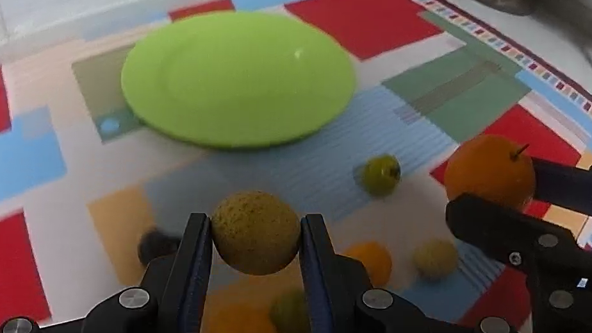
[request] What gripper opening do I need for the small brownish-yellow fruit seen at (x=254, y=226)?
1. 1.5 inches
2. 1.0 inches
[reply] 2
[request] Please tell me the depth of the small brownish-yellow fruit seen at (x=254, y=226) as seen from the camera.
1. 4.2 inches
2. 8.9 inches
[reply] 1
[request] Measure the green fruit seen at (x=289, y=313) to the small brownish-yellow fruit seen at (x=254, y=226), straight line.
1. 11.2 inches
2. 4.3 inches
3. 7.0 inches
[reply] 2
[request] What depth would a depth sensor at the camera report for the green plate seen at (x=225, y=79)?
1. 14.6 inches
2. 4.7 inches
3. 2.7 inches
4. 8.3 inches
[reply] 1
